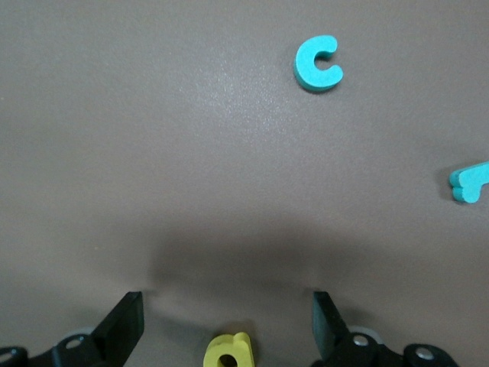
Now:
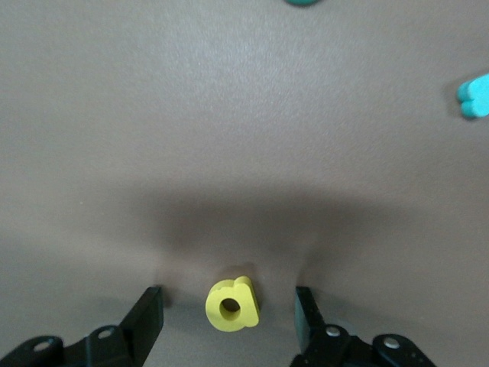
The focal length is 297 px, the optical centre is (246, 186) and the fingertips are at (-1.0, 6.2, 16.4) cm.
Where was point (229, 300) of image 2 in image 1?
[227, 357]
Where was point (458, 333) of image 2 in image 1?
out of view
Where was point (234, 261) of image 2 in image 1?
[234, 315]
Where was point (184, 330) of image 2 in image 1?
out of view
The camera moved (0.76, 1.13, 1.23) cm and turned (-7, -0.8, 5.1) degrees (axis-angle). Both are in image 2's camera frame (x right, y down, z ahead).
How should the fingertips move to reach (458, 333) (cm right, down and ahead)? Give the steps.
Same point in image 1: out of view, so can't triangulate
Depth by eye ≈ 15.1 cm
Right of the camera = (x - centre x) · depth / focal length = (458 - 246) · 15.1 / 297 = 10.8 cm
Down from the camera = (y - centre y) · depth / focal length = (333 - 186) · 15.1 / 297 = 7.5 cm
Offset = (right, down, depth) - fingertips = (10.8, 7.5, 15.1) - (-1.0, 6.2, 16.4) = (11.8, 1.3, -1.3) cm
Between the fingers? no
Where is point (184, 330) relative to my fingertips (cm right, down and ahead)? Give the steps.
Same point in image 1: out of view, so can't triangulate
Depth by eye ≈ 15.6 cm
Right of the camera = (x - centre x) · depth / focal length = (184 - 246) · 15.6 / 297 = -3.3 cm
Down from the camera = (y - centre y) · depth / focal length = (330 - 186) · 15.6 / 297 = 7.6 cm
Offset = (right, down, depth) - fingertips = (-3.3, 7.6, 15.6) - (-1.0, 6.2, 16.4) = (-2.3, 1.4, -0.8) cm
Between the fingers? maybe
